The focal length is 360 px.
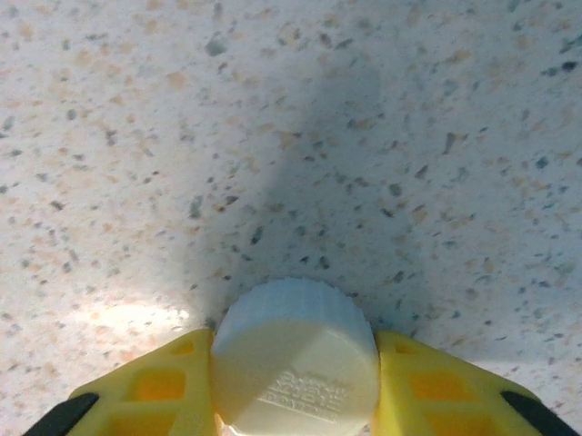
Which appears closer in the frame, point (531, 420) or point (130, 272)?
point (531, 420)

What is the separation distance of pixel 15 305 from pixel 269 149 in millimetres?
82

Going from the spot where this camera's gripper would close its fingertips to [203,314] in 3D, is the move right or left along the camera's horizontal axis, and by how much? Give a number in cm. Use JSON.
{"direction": "left", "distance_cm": 2.5}

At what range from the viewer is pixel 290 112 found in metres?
0.08

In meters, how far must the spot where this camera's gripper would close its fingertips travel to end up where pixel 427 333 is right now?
0.04

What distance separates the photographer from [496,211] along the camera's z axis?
83mm

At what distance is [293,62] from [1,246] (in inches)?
3.42

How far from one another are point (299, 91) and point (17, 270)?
0.282ft

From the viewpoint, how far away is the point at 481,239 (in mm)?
85

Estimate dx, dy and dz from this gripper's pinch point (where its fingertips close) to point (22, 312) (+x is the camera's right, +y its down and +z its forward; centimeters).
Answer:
(-7.5, -1.0, 0.3)

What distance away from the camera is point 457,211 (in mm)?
84

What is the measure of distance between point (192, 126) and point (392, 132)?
0.04m

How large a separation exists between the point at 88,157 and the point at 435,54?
0.266 ft

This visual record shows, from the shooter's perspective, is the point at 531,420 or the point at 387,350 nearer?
the point at 531,420

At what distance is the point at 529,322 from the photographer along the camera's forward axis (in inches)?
3.59

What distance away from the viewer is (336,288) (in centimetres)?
9.0

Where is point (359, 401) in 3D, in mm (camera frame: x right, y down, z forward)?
(13, 35, 69)

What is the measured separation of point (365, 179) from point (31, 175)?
80 millimetres

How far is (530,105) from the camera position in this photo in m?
0.08

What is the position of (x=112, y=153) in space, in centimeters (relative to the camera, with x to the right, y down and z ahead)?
(-4.2, -1.6, 8.3)

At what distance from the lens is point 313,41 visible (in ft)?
0.24

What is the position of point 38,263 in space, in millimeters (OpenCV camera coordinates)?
(-66, 11, 92)

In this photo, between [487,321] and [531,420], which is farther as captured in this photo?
[487,321]

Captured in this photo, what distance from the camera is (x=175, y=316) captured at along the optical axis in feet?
0.31
